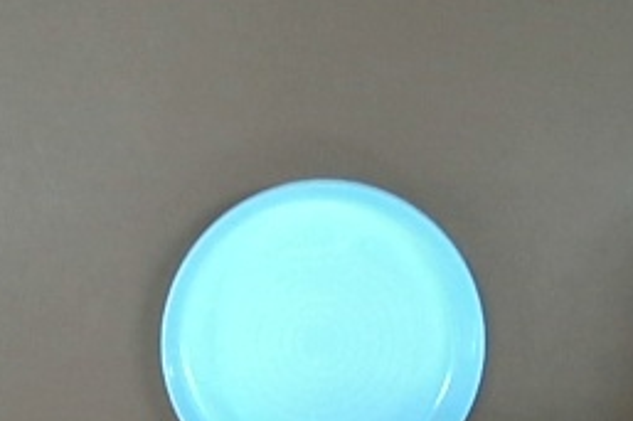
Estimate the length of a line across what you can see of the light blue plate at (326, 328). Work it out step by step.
Actual size ≈ 18.5 cm
Edge pixels: (163, 343), (483, 343)
Apparent size = 483 - 163 = 320 px
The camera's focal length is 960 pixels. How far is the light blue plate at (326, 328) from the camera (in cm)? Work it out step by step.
Depth = focal length · actual size / apparent size = 960 · 18.5 / 320 = 55.5 cm
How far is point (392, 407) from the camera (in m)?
0.56
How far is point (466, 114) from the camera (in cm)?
56.3
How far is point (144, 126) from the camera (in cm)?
55.6
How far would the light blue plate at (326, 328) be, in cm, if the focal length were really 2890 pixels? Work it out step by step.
Depth = focal length · actual size / apparent size = 2890 · 18.5 / 320 = 167.1 cm
